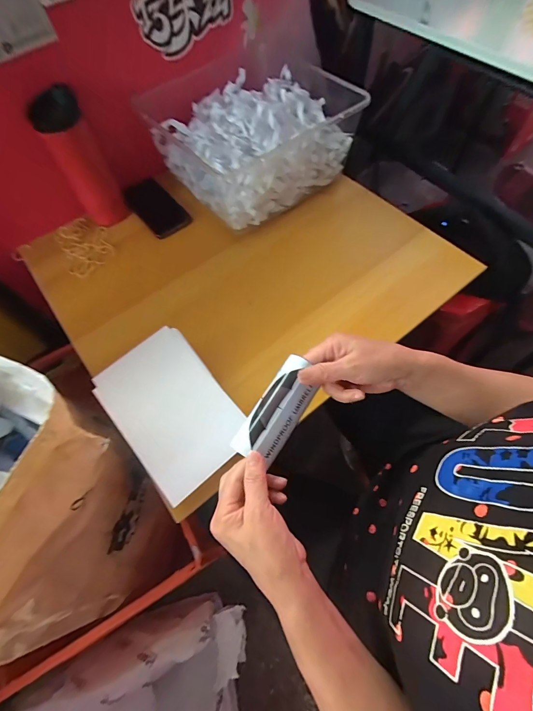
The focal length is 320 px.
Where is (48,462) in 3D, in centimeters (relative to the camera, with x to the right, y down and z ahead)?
(-21.4, 10.5, 31.7)

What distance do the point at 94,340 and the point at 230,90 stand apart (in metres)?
0.503

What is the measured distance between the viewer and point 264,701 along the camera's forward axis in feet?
2.446

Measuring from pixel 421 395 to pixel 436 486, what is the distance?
0.118 meters

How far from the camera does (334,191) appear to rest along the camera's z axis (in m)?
0.615

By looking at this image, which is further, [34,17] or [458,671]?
[34,17]

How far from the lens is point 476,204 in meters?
0.701

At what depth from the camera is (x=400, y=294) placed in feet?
1.742

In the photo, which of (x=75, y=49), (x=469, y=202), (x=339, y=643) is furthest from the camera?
(x=469, y=202)

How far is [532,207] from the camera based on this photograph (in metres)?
1.022

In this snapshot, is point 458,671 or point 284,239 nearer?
point 458,671

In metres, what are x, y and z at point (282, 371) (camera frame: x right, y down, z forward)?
(0.017, 0.017, 0.357)

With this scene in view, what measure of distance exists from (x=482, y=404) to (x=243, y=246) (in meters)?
0.424

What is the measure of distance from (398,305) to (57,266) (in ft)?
1.960

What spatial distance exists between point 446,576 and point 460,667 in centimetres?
4.7

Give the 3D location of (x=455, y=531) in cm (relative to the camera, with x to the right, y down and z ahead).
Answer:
(13.8, 12.8, 23.5)

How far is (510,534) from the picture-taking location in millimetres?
200

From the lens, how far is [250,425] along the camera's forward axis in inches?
13.44

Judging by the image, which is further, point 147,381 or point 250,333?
point 250,333

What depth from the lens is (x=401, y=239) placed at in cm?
58.3

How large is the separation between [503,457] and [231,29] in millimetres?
789

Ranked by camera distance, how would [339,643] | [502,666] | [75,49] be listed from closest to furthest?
[502,666], [339,643], [75,49]

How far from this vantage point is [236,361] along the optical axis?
51.4 cm
